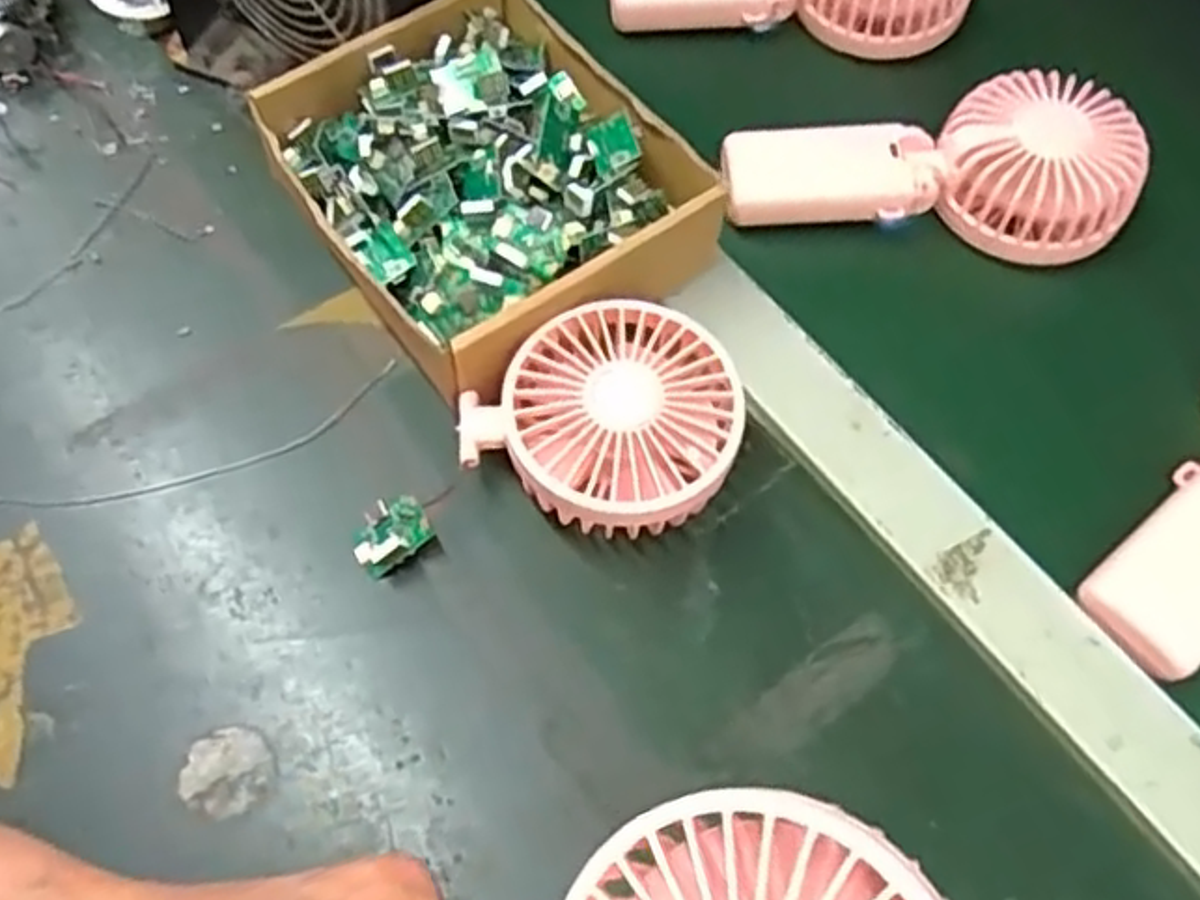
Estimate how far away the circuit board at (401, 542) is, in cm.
41.2
